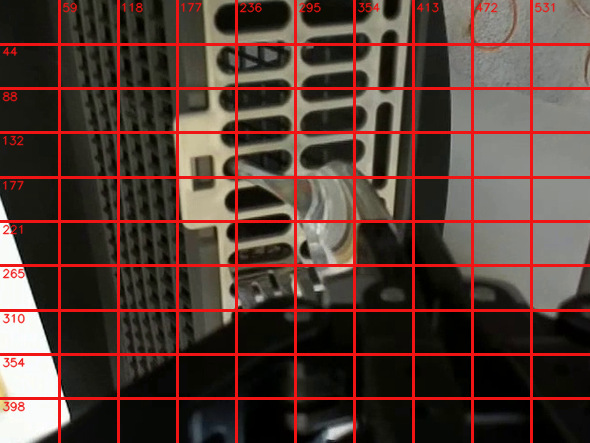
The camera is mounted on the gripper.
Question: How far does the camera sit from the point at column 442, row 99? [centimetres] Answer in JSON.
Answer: {"estimate_cm": 48}

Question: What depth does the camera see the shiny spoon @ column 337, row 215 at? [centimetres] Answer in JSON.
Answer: {"estimate_cm": 19}

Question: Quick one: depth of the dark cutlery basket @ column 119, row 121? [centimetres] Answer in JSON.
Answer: {"estimate_cm": 27}

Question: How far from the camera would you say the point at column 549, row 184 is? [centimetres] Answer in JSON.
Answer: {"estimate_cm": 109}

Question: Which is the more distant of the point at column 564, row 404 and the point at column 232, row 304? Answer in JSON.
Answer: {"estimate": "point at column 232, row 304"}

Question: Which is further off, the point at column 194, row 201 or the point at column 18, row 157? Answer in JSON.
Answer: {"estimate": "point at column 18, row 157"}

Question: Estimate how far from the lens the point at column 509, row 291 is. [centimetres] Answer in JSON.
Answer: {"estimate_cm": 13}

